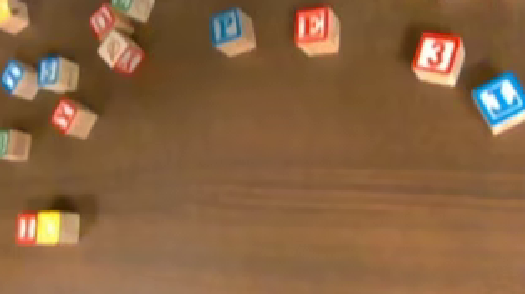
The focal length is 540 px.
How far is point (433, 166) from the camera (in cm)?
43.0
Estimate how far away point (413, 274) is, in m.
0.423
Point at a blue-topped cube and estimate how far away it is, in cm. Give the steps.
Location: (502, 99)
Opposite edges: (491, 80), (515, 124)
Size in the image = √((515 - 491)² + (124 - 80)²) = 50 px
Real size ≈ 3.6 cm
Distance = focal length · real size / size in the image = 540 · 3.6 / 50 = 38.9 cm
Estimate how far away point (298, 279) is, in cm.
46.4
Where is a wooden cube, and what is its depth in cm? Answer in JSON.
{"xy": [7, 7], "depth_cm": 64.3}
